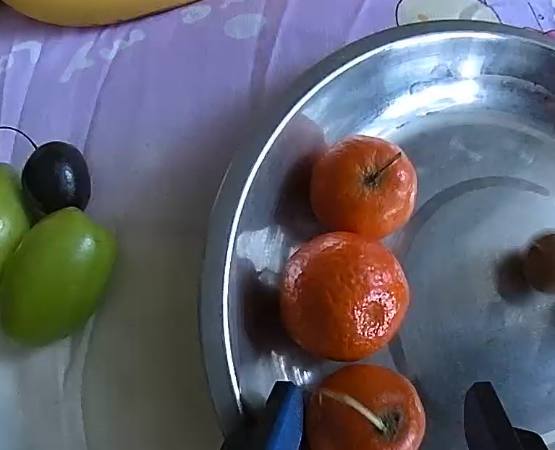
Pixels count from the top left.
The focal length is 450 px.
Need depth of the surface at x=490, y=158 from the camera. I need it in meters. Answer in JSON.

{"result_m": 0.175}

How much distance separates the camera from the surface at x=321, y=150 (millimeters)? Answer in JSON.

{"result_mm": 160}

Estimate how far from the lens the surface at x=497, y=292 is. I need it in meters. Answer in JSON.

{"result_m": 0.156}

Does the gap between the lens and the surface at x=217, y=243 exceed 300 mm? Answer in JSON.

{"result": false}

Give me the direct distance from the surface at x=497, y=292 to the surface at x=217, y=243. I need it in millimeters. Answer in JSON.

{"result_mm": 108}

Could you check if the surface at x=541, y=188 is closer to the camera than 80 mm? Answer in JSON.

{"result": false}

